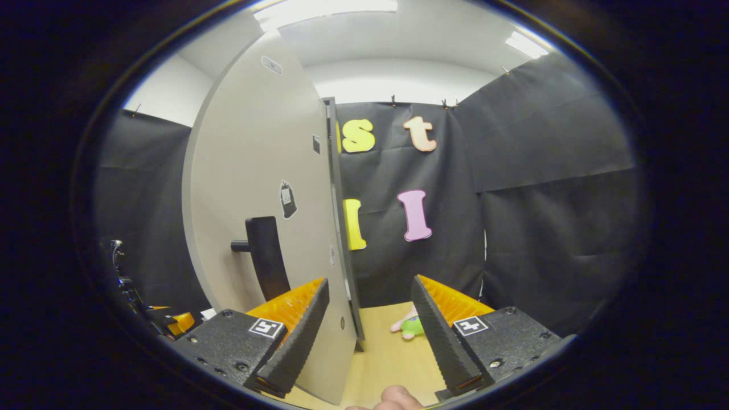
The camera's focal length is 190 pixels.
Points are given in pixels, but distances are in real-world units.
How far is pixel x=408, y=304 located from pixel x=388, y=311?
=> roughly 11 centimetres
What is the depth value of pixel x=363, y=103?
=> Pixel x=363, y=103 sits about 95 centimetres away.
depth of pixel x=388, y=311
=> Maybe 71 centimetres.
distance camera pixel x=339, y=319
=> It's 33 centimetres away.
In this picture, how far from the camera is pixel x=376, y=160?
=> Estimated at 91 centimetres.
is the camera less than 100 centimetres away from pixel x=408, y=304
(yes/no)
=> Yes
